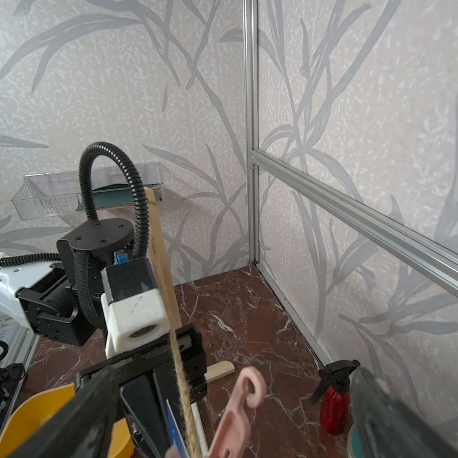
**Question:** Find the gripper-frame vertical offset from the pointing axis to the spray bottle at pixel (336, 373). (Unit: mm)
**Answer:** 304 mm down

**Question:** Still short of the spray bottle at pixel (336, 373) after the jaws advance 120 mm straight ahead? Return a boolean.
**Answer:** True

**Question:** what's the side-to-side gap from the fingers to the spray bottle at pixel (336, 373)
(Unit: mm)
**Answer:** 172 mm right

